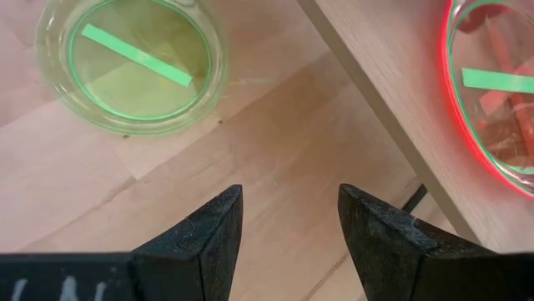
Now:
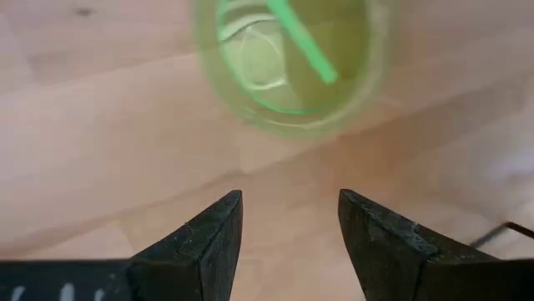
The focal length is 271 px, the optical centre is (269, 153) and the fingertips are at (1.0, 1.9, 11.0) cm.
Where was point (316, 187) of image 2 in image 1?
[215, 170]
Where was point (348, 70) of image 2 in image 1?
[201, 70]
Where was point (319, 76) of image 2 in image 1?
[176, 82]
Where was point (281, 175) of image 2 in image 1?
[174, 170]
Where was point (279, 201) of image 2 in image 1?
[183, 194]
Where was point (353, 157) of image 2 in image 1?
[241, 135]
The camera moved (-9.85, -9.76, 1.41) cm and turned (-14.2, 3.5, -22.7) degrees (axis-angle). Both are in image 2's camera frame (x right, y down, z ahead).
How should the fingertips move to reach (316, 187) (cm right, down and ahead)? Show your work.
In image 1: (215, 170)
Lens distortion: small
Corrected for the turn = (215, 170) rotated by (14.2, -3.5, 22.7) degrees = (207, 77)
Shift in y = 77 − 187 = -110 px
Pixels from centre = 77 − 153 = -76 px
Depth = (focal length × move down − pixels from centre × move ahead) ÷ shift = (271 × (-9.76) − (-76) × 1.41) ÷ (-110) = (-2644.96 − (-107.16)) ÷ (-110) = -2537.8 ÷ (-110) = 23.1 cm
Right of the camera = (x − centre x) × depth ÷ focal length = (316 − 269) × 23.1 ÷ 271 = 4.0 cm
Down from the camera = (y − centre y) × depth ÷ focal length = (187 − 153) × 23.1 ÷ 271 = 2.9 cm
Offset = (right, down, depth) − fingertips = (4.0, 2.9, 23.1) − (1.0, 1.9, 11.0) = (3.0, 1.0, 12.1) cm
Would closing now pinch that exact spot? no
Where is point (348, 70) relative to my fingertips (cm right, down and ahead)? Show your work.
In image 1: (201, 70)
Lens distortion: small
Corrected for the turn = (201, 70) rotated by (14.2, -3.5, 22.7) degrees = (231, -39)
Shift in x = 231 − 348 = -117 px
Pixels from centre = 231 − 269 = -38 px
Depth = (focal length × move right − pixels from centre × move ahead) ÷ shift = (271 × (-9.85) − (-38) × 1.41) ÷ (-117) = (-2669.35 − (-53.58)) ÷ (-117) = -2615.77 ÷ (-117) = 22.4 cm
Right of the camera = (x − centre x) × depth ÷ focal length = (348 − 269) × 22.4 ÷ 271 = 6.5 cm
Down from the camera = (y − centre y) × depth ÷ focal length = (70 − 153) × 22.4 ÷ 271 = -6.9 cm
Offset = (right, down, depth) − fingertips = (6.5, -6.9, 22.4) − (1.0, 1.9, 11.0) = (5.5, -8.8, 11.4) cm
Would closing now pinch that exact spot? no
